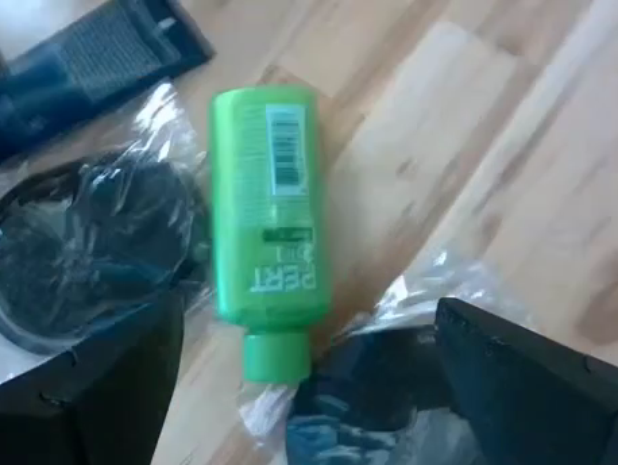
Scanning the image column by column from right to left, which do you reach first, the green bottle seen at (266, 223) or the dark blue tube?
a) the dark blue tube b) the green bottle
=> b
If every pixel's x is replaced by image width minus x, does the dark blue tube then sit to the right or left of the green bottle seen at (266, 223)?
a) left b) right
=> b
